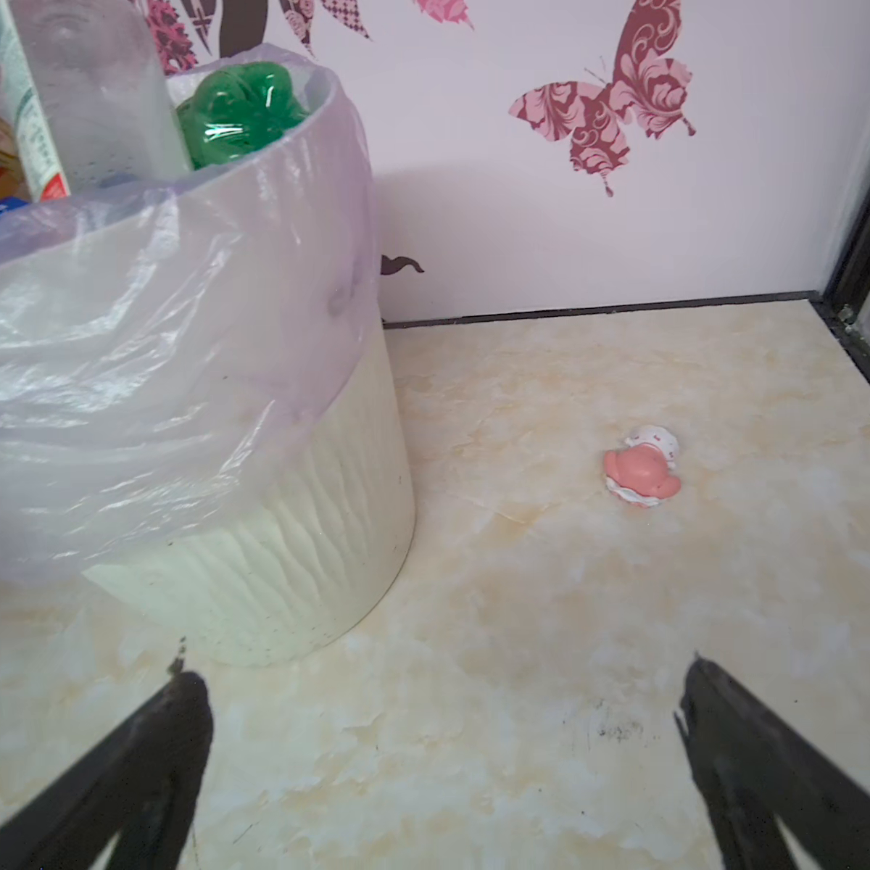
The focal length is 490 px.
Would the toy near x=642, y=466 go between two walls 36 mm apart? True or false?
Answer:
False
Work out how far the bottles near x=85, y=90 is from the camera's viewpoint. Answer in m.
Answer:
0.213 m
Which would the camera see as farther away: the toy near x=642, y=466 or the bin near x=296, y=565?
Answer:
The toy
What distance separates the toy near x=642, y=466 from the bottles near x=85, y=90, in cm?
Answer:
39.9 cm
